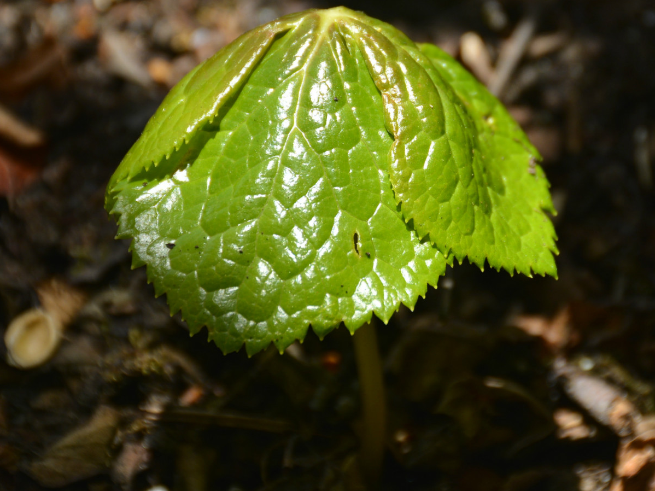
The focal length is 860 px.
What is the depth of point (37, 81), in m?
0.22
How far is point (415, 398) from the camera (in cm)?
17.8
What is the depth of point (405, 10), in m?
0.23
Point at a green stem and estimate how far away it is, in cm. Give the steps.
Pixel: (371, 401)
Edges: (368, 323), (374, 485)
Size in the image = √((374 − 368)² + (485 − 323)²) = 162 px
True size ≈ 3.1 cm
Distance from the camera = focal length × true size ÷ size in the image = 860 × 3.1 ÷ 162 = 16.5 cm
